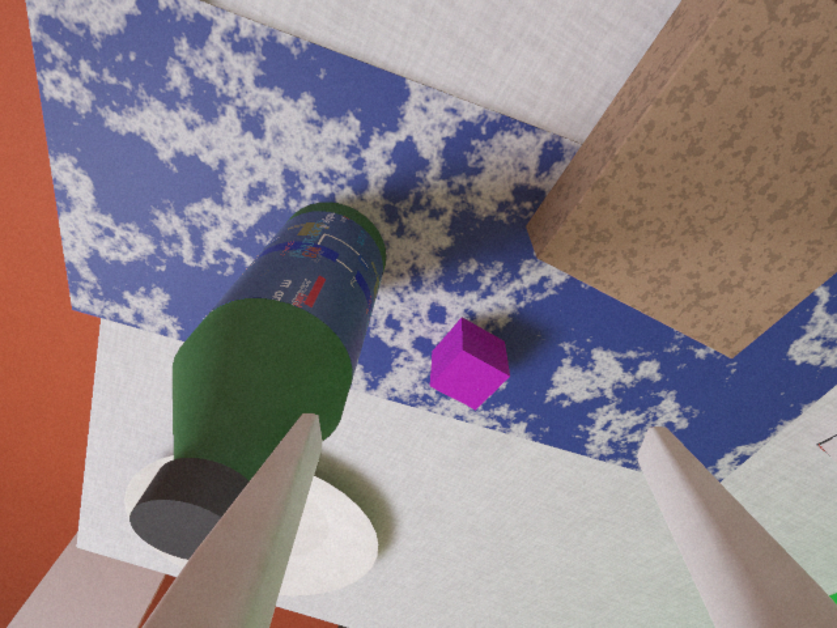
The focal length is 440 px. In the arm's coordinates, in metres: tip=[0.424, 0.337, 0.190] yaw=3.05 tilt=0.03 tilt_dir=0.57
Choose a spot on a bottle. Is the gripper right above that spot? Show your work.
Bottle: at (263, 368)
Where the gripper would land: (467, 234)
Gap right in the picture ≈ -0.068 m
Gap up in the picture ≈ 0.009 m, after correcting for the viewing angle (in raw pixels, the point is below the landing spot)
Picture right, in the arm's axes = (cos(yaw), sin(yaw)) = (cos(3.05), sin(3.05)) = (-0.996, 0.091)
Picture up, in the arm's axes = (-sin(yaw), cos(yaw)) = (-0.091, -0.996)
Move = gap right × picture right + gap up × picture up = -0.068 × (-0.996, 0.091) + 0.009 × (-0.091, -0.996) = (0.067, -0.015) m
Goal = tip + move = (0.424, 0.337) + (0.067, -0.015) = (0.491, 0.322) m
Length of the move = √(0.067² + (-0.015)²) = 0.069 m
Lined up (within 0.02 m)? 0.069 ≥ 0.02, so no
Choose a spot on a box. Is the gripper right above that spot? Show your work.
Box: at (709, 173)
Where the gripper would land: (467, 234)
Gap right in the picture ≈ 0.098 m
Gap up in the picture ≈ 0.050 m
Picture right, in the arm's axes = (cos(yaw), sin(yaw)) = (cos(3.05), sin(3.05)) = (-0.996, 0.091)
Picture up, in the arm's axes = (-sin(yaw), cos(yaw)) = (-0.091, -0.996)
Move = gap right × picture right + gap up × picture up = 0.098 × (-0.996, 0.091) + 0.050 × (-0.091, -0.996) = (-0.102, -0.041) m
Goal = tip + move = (0.424, 0.337) + (-0.102, -0.041) = (0.322, 0.296) m
Length of the move = √((-0.102)² + (-0.041)²) = 0.110 m
Lined up (within 0.02 m)? 0.110 ≥ 0.02, so no
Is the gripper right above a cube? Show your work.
Cube: at (468, 364)
Where the gripper would land: (467, 234)
Gap right in the picture ≈ 0.005 m
Gap up in the picture ≈ -0.067 m
Picture right, in the arm's axes = (cos(yaw), sin(yaw)) = (cos(3.05), sin(3.05)) = (-0.996, 0.091)
Picture up, in the arm's axes = (-sin(yaw), cos(yaw)) = (-0.091, -0.996)
Move = gap right × picture right + gap up × picture up = 0.005 × (-0.996, 0.091) + (-0.067) × (-0.091, -0.996) = (0.001, 0.067) m
Goal = tip + move = (0.424, 0.337) + (0.001, 0.067) = (0.425, 0.404) m
Length of the move = √(0.001² + 0.067²) = 0.067 m
Lined up (within 0.02 m)? 0.067 ≥ 0.02, so no
